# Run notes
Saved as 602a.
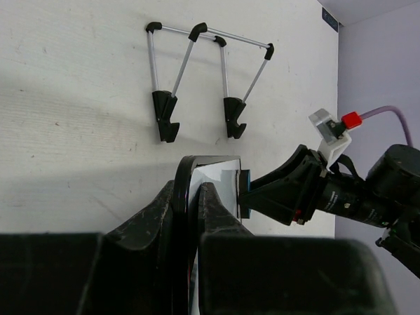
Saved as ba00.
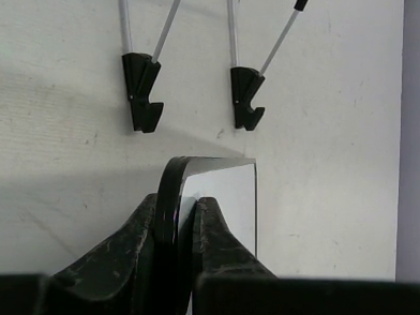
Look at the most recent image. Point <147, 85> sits 0.374 metres from the camera.
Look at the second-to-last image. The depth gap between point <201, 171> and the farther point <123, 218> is 0.211 metres.
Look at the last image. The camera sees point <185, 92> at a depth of 0.442 metres.
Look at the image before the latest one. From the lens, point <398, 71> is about 0.770 metres away.
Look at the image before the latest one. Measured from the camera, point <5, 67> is 0.267 metres away.
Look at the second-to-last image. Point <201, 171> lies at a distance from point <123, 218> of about 0.248 metres.
